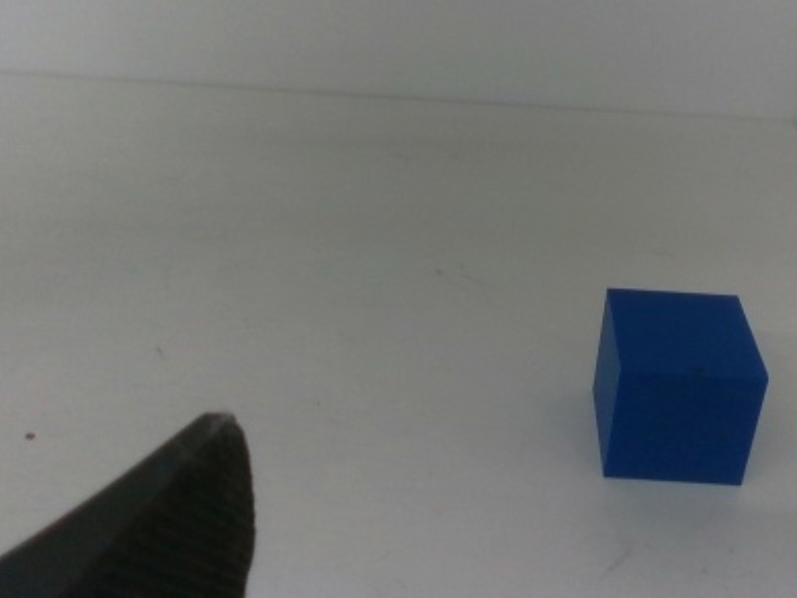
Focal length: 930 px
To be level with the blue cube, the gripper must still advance 179 mm.
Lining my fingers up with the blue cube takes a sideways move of 59 mm to the right.
